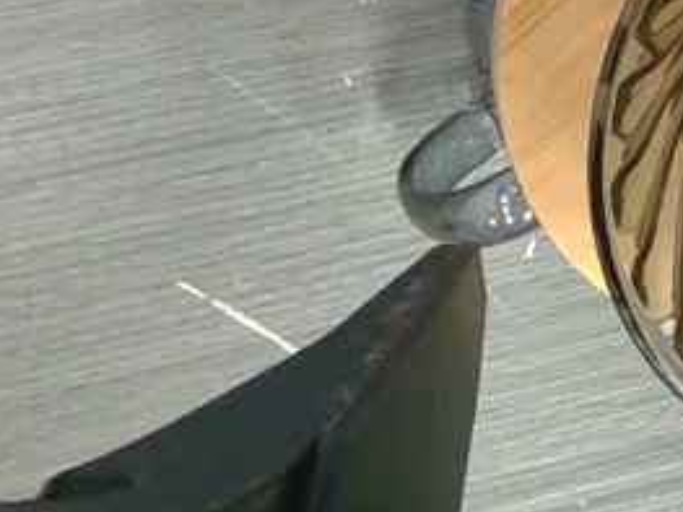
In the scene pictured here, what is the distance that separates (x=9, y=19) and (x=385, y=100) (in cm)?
9.5

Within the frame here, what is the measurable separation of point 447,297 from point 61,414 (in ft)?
0.796

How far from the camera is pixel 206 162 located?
32.0 cm

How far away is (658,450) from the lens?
0.355 metres

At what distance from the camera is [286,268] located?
332 mm

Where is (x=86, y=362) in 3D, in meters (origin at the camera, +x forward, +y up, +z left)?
(0.343, -0.028, 0.067)

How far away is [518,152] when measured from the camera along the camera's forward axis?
20.8 cm

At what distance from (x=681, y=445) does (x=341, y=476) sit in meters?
0.294

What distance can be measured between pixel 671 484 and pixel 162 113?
0.638 ft

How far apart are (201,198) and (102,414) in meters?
0.070

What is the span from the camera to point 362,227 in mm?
328

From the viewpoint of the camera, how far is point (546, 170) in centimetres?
20.9

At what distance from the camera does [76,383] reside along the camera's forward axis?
345 millimetres

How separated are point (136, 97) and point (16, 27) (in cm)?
3.3

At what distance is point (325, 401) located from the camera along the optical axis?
0.097 metres

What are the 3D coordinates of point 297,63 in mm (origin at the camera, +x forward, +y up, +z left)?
(309, 51, 11)

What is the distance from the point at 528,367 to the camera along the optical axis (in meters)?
0.344

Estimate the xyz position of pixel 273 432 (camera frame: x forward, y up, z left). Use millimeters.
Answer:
(91, -13, 4)
